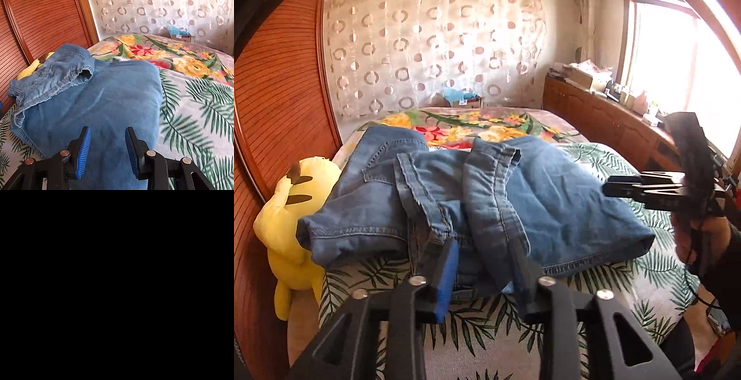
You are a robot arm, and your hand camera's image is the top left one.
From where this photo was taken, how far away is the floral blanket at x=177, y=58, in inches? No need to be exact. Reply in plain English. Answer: The floral blanket at x=177, y=58 has a depth from the camera of 33 in.
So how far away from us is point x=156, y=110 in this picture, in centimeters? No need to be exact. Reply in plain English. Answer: The range from the camera to point x=156, y=110 is 17 cm.
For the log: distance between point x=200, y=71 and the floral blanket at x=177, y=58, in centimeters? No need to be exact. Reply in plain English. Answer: distance from point x=200, y=71 to the floral blanket at x=177, y=58 is roughly 21 cm
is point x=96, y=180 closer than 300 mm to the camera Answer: Yes
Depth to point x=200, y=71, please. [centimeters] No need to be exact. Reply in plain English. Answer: The camera sees point x=200, y=71 at a depth of 68 cm.
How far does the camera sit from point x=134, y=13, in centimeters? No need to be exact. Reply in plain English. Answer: Point x=134, y=13 appears at a camera distance of 154 cm.
